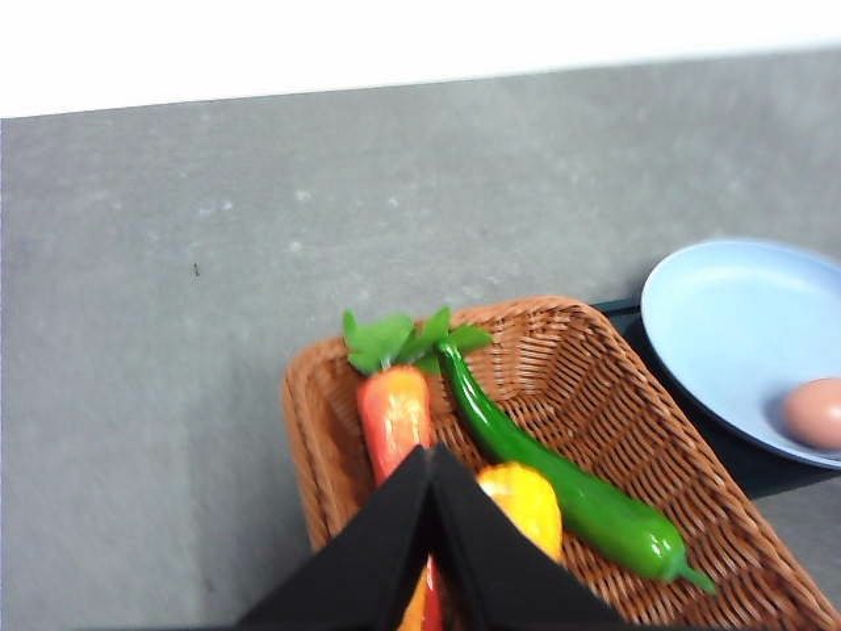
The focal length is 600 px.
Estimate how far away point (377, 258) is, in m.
0.498
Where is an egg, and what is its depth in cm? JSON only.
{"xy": [812, 404], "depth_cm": 37.3}
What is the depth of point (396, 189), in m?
0.571
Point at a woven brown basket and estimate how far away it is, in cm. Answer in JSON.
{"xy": [559, 368], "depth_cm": 38.1}
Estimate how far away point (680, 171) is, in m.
0.622
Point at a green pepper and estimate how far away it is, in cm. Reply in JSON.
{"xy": [614, 522], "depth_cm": 29.6}
